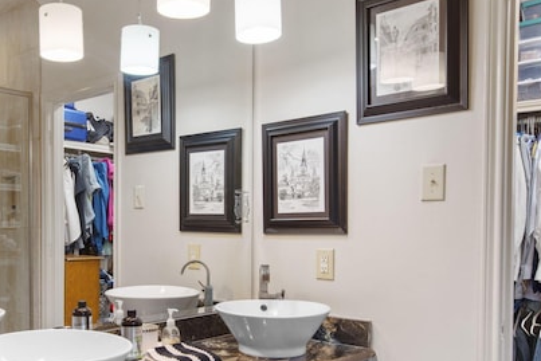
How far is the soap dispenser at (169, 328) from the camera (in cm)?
187.0
